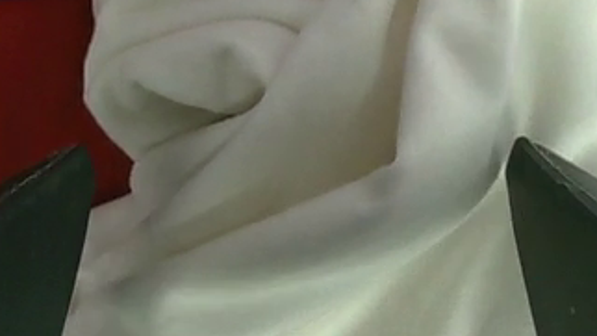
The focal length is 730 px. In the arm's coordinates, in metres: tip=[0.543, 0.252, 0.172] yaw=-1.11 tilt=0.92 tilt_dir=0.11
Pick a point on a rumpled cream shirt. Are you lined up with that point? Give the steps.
Rumpled cream shirt: pixel (447, 93)
Where the gripper would land if lowered vertically: (300, 166)
Error right in the image ≈ 0.021 m
Error up in the image ≈ 0.015 m
Image right, in the arm's axes = (cos(yaw), sin(yaw)) = (cos(-1.11), sin(-1.11)) = (0.445, -0.896)
Image up, in the arm's axes = (-sin(yaw), cos(yaw)) = (0.896, 0.445)
Move = error right × image right + error up × image up = 0.021 × (0.445, -0.896) + 0.015 × (0.896, 0.445) = (0.023, -0.012) m
Target = tip + move = (0.543, 0.252) + (0.023, -0.012) = (0.566, 0.240) m
Distance to move = √(0.023² + (-0.012)²) = 0.026 m
Lined up (within 0.02 m)? 0.026 ≥ 0.02, so no
